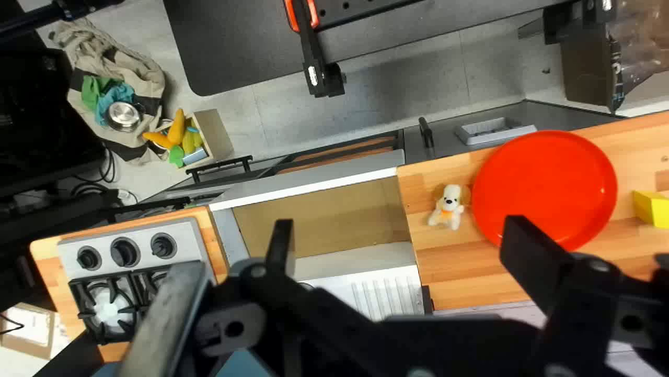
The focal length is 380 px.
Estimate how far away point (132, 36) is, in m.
1.244
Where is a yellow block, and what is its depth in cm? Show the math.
Pixel: (650, 209)
Edge pixels: (650, 191), (650, 224)
Apparent span = 224 - 191 = 33 px
True span ~ 4.4 cm
Depth = focal length * true span / apparent span = 380 * 4.4 / 33 = 50.7 cm
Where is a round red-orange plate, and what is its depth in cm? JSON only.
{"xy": [546, 184], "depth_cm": 54.7}
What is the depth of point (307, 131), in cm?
118.5
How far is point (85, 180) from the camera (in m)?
1.456
